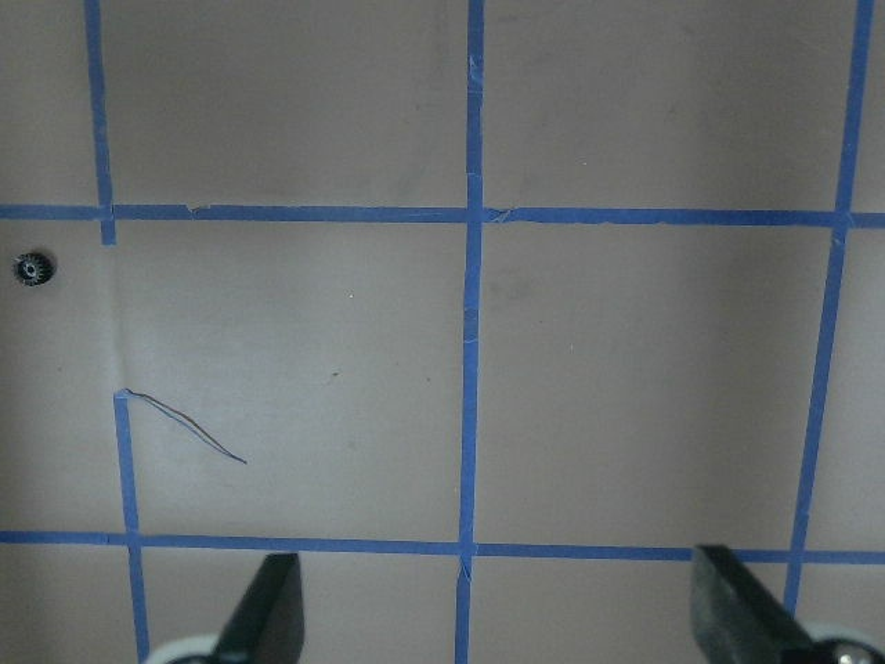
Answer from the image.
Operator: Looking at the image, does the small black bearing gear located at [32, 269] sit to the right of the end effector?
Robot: nope
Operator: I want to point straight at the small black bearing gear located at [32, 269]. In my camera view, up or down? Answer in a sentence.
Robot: Shift up.
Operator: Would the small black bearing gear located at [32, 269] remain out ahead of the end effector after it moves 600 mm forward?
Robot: nope
